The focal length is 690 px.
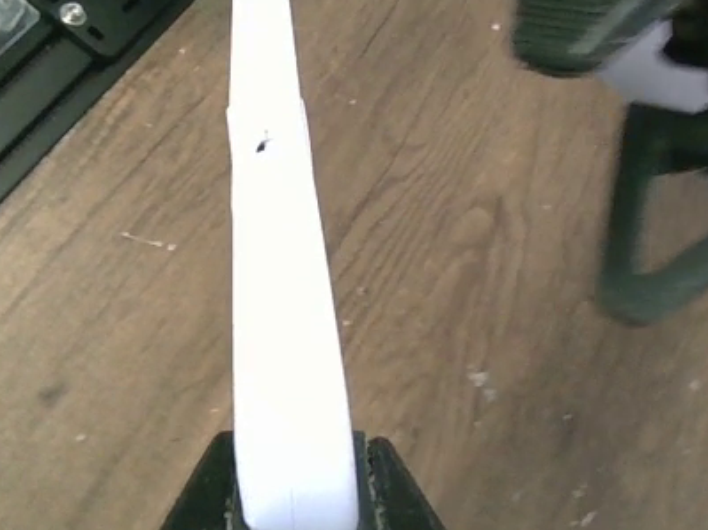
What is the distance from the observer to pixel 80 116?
41.3 centimetres

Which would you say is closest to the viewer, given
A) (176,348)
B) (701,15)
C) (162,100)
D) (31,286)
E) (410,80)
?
(701,15)

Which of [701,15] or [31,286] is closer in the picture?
[701,15]

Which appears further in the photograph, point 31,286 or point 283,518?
point 31,286

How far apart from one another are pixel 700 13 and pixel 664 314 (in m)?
0.087

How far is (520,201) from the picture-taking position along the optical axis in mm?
589

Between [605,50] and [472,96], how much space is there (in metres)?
0.494

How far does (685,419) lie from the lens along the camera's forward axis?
0.629 meters

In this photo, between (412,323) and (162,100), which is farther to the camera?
(412,323)

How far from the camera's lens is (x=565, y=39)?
0.114 meters

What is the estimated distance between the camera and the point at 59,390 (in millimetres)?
372

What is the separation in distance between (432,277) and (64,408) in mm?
272

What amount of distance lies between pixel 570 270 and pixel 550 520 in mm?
201

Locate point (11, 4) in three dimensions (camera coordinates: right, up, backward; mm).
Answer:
(-209, 159, -400)

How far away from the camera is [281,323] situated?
0.077 metres

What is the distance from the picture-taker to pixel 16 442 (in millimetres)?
356

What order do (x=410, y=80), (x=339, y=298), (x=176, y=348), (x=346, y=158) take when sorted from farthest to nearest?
(x=410, y=80) > (x=346, y=158) > (x=339, y=298) > (x=176, y=348)

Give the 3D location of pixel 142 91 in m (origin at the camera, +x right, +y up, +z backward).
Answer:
(-0.137, 0.113, -0.437)

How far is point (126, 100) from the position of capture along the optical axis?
1.411 feet

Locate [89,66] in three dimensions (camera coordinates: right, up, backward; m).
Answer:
(-0.168, 0.126, -0.422)

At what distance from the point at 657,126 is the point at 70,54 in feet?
1.150

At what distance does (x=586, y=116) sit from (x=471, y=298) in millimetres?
247

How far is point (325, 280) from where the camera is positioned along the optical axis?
0.273 feet
